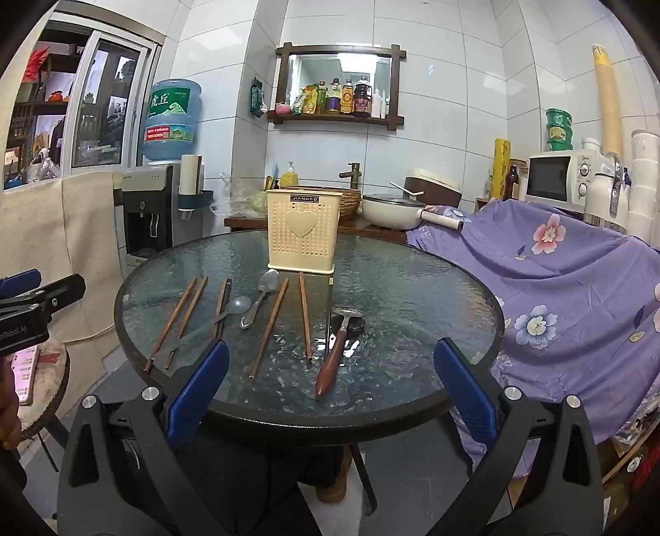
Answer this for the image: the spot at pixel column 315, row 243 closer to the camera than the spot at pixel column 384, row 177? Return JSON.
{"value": true}
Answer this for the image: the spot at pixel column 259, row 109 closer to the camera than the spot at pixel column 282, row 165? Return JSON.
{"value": true}
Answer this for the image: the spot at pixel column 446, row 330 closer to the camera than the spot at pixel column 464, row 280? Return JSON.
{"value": true}
